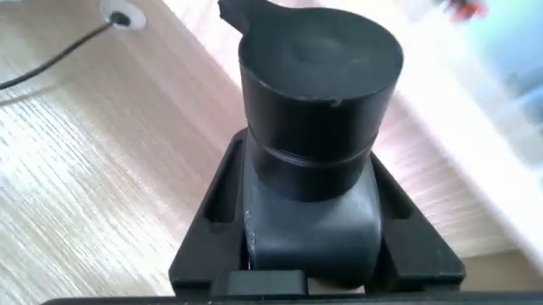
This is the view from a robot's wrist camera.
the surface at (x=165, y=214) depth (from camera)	30 centimeters
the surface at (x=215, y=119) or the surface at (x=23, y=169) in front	the surface at (x=23, y=169)
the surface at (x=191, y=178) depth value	34 centimeters
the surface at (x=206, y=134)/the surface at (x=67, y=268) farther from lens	the surface at (x=206, y=134)
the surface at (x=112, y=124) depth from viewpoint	31 centimeters
